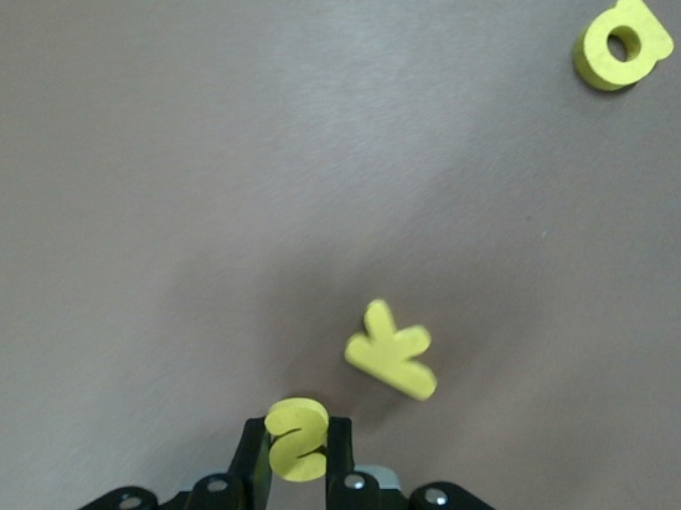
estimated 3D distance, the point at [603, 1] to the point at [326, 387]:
16.0 centimeters
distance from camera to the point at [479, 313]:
16.8 centimeters
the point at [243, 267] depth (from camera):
16.6 centimeters
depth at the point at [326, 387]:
16.9 centimeters
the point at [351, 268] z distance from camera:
16.7 centimeters
